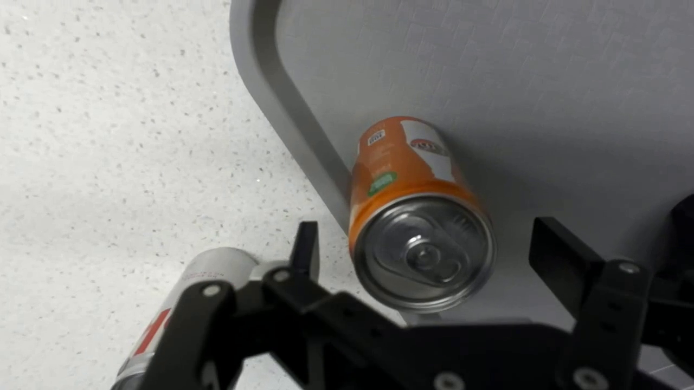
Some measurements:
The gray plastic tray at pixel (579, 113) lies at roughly 23.0 centimetres from the camera.
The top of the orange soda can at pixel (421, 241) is 10.7 centimetres above the countertop.
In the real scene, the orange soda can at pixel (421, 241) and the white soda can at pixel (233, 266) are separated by 15.0 centimetres, point to point.
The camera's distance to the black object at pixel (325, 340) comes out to 9.0 centimetres.
